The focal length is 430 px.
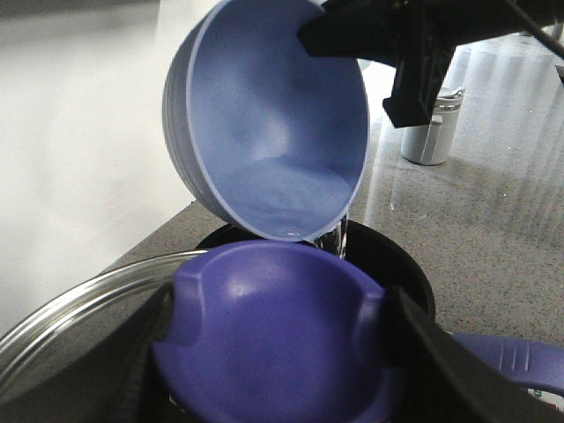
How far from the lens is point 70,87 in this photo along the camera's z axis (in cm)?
39.8

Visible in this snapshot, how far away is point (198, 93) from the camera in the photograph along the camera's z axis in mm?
266

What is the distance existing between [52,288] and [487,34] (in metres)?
0.439

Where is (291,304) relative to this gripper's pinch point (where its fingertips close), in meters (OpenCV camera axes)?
(0.003, -0.001, 0.011)

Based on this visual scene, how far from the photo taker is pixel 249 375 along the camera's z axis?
110mm

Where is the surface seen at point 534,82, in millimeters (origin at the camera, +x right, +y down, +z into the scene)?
(790, -350, 1377)

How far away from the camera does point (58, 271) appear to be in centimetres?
44.3

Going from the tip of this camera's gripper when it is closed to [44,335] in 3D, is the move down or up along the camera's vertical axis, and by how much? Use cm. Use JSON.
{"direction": "down", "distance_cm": 2.8}

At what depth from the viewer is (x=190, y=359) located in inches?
4.13

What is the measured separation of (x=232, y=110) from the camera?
0.291m

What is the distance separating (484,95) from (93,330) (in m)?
1.309

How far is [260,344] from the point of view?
118mm

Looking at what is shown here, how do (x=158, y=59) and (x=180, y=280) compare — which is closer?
(x=180, y=280)

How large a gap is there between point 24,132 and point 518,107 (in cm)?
115.2

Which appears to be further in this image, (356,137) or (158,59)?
(158,59)

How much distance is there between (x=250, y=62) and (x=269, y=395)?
226 mm

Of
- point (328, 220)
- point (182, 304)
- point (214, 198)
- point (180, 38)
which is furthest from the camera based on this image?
point (180, 38)

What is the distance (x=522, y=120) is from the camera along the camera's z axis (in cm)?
104.9

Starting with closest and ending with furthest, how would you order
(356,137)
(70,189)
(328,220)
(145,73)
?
(328,220) → (356,137) → (70,189) → (145,73)

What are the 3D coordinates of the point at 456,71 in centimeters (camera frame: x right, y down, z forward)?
(57.1, -40.2, 144.3)

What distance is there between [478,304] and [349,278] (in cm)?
42.9

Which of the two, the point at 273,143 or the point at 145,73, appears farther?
the point at 145,73

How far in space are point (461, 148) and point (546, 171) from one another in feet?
0.507

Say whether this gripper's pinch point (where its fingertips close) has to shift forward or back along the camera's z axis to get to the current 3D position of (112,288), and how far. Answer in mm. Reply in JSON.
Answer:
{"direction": "forward", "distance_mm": 92}

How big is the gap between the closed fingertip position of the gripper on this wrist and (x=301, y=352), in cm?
1.1

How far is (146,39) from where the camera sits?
47.1cm

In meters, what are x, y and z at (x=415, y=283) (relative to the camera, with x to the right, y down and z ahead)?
(0.098, 0.066, 0.322)
